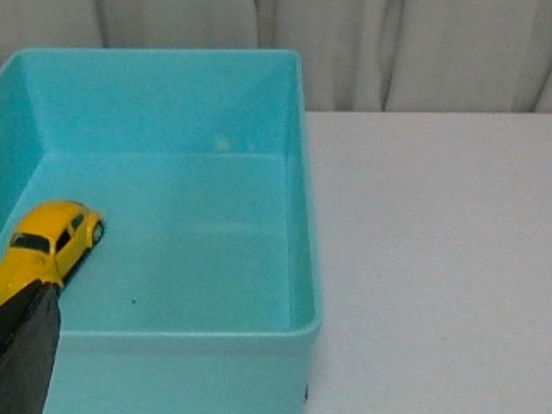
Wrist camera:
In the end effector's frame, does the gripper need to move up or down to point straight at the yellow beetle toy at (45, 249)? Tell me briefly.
The gripper should go down.
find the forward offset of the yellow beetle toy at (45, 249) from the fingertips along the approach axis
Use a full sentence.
Along the tool axis, the yellow beetle toy at (45, 249) sits beyond the tool tip by 10.4 inches.
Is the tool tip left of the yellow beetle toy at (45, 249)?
No.
